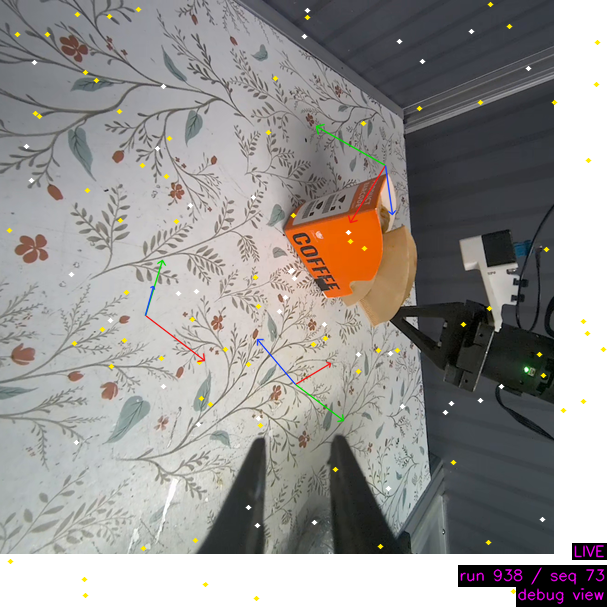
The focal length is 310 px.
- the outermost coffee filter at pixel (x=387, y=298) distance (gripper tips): 0.280 meters
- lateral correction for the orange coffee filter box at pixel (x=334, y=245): Right
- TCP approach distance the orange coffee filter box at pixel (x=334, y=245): 0.254 meters
